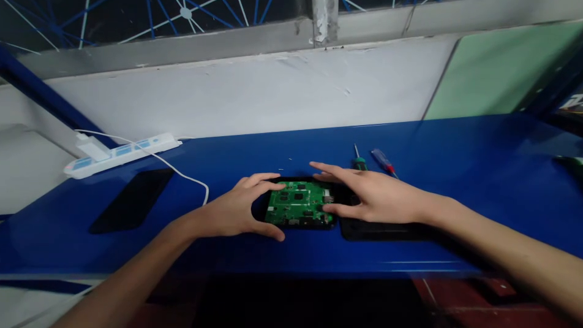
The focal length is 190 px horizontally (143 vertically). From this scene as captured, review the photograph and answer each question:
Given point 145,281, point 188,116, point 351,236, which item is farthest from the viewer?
point 188,116

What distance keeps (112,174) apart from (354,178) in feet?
1.835

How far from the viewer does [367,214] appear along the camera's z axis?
24.4cm

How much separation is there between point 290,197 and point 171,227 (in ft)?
0.540

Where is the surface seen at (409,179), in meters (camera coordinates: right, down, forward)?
(0.450, 0.074, 0.740)

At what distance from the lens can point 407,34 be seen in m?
0.400

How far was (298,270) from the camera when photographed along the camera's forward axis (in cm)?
28.2

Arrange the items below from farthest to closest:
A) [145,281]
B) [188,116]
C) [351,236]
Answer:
[188,116]
[351,236]
[145,281]

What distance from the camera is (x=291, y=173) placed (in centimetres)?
37.0

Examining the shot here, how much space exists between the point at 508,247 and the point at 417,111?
0.419 metres

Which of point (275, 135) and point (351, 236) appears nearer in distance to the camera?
point (351, 236)

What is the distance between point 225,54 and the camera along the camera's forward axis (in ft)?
1.380

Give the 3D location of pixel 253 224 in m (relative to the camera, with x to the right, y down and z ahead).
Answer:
(-0.049, 0.101, 0.260)

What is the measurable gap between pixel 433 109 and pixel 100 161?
0.841 metres

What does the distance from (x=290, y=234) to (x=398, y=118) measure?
0.466m

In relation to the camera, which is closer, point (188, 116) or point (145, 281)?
point (145, 281)

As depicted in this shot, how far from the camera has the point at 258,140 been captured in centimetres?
51.9

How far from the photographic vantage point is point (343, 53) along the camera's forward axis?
357mm

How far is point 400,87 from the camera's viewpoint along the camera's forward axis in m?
0.422

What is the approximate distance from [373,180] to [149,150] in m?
0.549

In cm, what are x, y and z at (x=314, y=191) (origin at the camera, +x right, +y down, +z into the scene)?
(3.9, 5.8, 32.7)

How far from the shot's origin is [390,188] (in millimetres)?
238
